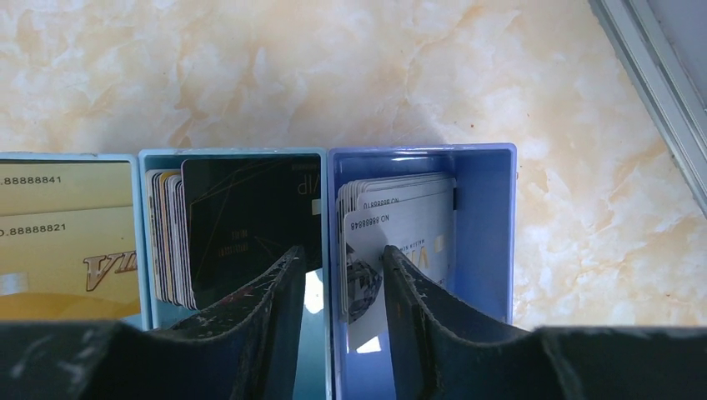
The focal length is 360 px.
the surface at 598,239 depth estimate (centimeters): 21.8
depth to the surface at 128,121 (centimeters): 21.0
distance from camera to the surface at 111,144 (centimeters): 21.2
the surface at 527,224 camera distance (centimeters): 21.7
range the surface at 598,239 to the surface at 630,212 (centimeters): 2.5
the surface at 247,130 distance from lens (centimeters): 21.1
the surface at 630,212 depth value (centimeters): 21.6
